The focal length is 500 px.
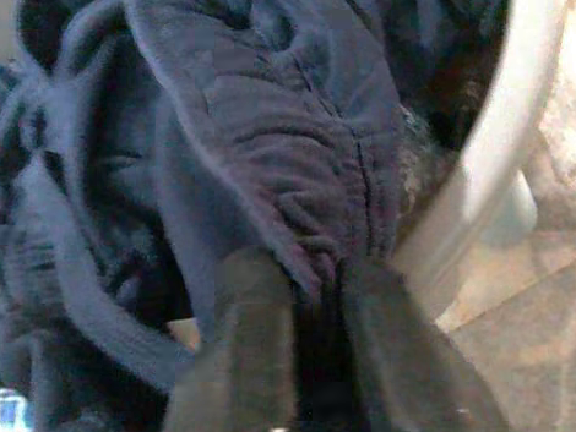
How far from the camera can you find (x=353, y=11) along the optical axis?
133 mm

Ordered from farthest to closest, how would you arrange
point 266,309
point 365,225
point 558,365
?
point 558,365
point 365,225
point 266,309

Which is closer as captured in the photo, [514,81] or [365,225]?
[365,225]

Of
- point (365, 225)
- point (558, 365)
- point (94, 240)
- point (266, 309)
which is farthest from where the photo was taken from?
point (558, 365)

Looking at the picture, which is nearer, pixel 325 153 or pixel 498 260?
pixel 325 153

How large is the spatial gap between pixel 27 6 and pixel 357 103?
139 millimetres

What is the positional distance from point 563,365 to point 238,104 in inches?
25.84

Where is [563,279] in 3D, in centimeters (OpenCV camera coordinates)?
(35.8, 8.4, 64.5)

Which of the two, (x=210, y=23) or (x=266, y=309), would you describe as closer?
(x=266, y=309)

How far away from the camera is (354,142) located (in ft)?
0.356

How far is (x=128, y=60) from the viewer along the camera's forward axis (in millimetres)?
153

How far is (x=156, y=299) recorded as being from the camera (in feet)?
0.401

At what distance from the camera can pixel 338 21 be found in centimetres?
12.8

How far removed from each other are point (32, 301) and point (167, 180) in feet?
0.187

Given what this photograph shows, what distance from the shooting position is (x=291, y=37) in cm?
13.2

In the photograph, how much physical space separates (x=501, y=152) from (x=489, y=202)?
0.052 feet

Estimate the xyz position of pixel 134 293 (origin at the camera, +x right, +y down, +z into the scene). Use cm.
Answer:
(-3.8, 1.9, 12.1)

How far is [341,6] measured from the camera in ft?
0.434

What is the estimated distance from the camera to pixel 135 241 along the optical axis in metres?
0.129

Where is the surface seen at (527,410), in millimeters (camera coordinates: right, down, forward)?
(302, 247, 614)

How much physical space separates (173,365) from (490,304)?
0.647 meters

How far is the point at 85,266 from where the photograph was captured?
0.409 feet

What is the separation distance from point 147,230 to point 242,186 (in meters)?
0.053
